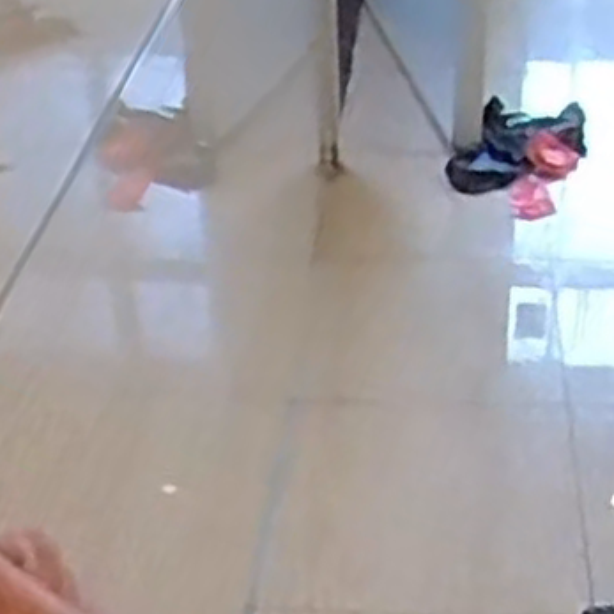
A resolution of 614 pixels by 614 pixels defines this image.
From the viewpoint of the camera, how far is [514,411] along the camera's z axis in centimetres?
128.0

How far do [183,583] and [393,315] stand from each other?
474mm

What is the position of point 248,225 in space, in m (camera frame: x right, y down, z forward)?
(-0.082, -0.115, 1.792)

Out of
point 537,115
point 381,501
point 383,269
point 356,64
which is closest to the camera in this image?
point 381,501

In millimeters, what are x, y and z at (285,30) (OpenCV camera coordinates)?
(-32, -421, 1921)

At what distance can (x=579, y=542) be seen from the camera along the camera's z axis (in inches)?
44.67

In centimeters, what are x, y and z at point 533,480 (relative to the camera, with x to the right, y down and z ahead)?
(21.8, 16.7, 120.4)

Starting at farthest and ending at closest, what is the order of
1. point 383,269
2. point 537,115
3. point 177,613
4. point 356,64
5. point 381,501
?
point 356,64, point 537,115, point 383,269, point 381,501, point 177,613

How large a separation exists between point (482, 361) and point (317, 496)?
10.73 inches

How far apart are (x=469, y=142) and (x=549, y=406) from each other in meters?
0.646

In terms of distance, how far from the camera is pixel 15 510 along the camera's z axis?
1.157 meters

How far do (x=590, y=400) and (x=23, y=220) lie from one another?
1582 mm

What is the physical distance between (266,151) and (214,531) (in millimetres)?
764

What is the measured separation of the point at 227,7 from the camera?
1.902m

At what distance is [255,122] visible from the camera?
1.823 metres

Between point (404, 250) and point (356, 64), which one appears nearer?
point (404, 250)

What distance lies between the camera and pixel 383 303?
1.518 metres

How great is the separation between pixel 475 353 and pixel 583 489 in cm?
26.8

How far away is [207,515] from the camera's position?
1.193 metres

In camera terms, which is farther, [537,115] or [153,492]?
[537,115]

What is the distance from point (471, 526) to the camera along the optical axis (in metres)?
1.158

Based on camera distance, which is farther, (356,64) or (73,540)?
(356,64)

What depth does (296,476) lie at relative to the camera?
124.7 centimetres
